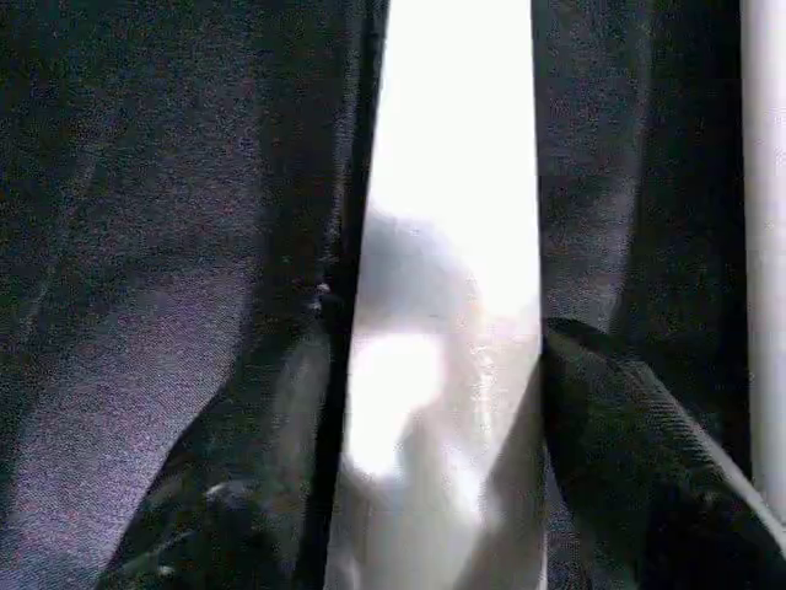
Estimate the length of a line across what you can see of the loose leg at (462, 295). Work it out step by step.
Physical size ≈ 3.5 cm
Edges: (356, 295), (539, 295)
Apparent size = 539 - 356 = 183 px
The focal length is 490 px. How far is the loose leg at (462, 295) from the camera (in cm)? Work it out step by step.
Depth = focal length × physical size / apparent size = 490 × 3.5 / 183 = 9.4 cm
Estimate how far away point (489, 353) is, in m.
0.088
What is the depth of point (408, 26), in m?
0.107
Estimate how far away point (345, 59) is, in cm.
12.9
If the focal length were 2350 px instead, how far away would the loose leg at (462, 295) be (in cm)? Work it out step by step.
Depth = focal length × physical size / apparent size = 2350 × 3.5 / 183 = 44.9 cm
